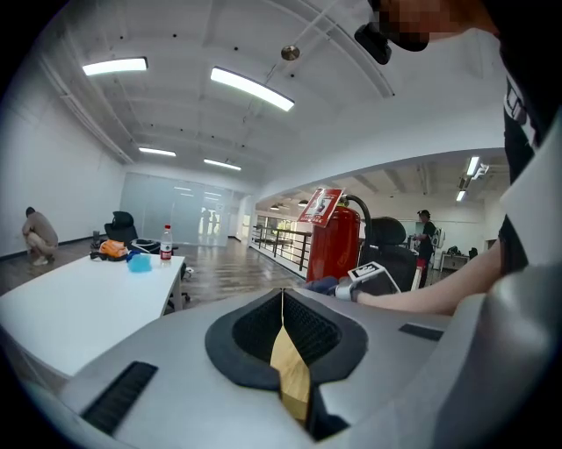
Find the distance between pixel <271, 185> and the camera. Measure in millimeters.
4672 mm
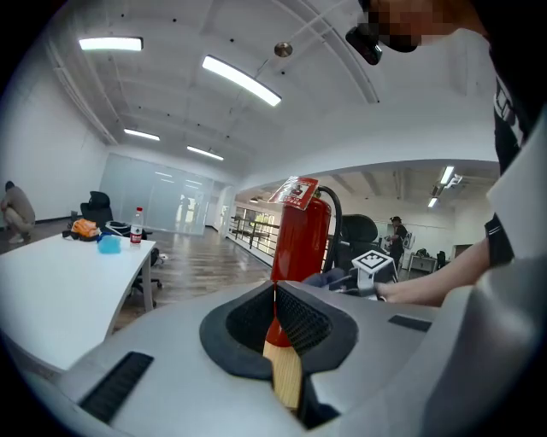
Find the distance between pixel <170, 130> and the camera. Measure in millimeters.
3356 mm
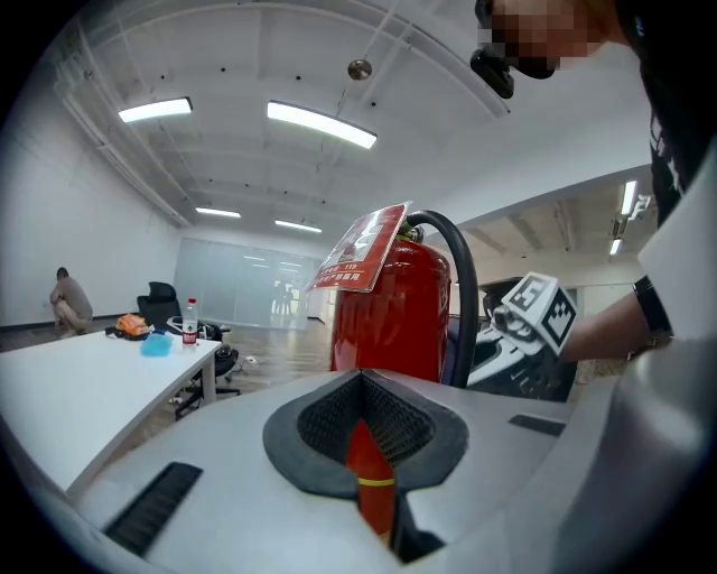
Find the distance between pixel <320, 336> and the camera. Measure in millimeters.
4485 mm
